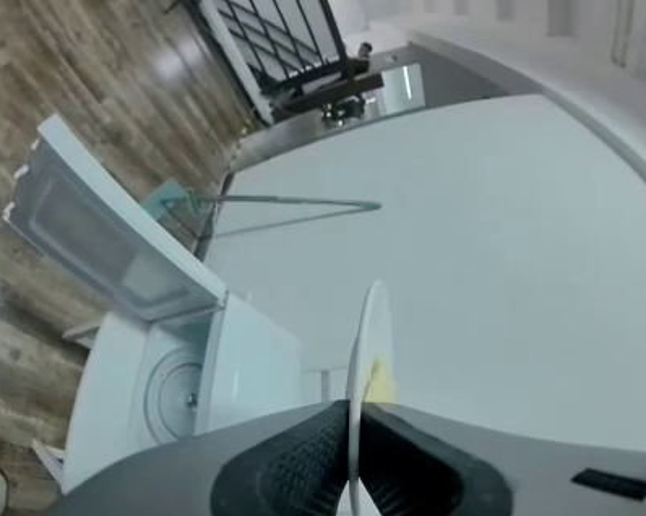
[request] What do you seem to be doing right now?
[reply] Moving a thin white disc, perhaps a plate
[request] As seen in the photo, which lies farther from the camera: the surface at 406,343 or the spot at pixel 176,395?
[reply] the surface at 406,343
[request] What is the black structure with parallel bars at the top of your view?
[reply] A railing
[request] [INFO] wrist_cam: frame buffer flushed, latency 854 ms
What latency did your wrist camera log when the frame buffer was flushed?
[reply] The logged latency was 854 ms.
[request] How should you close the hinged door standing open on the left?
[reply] Swing it gently along its hinge
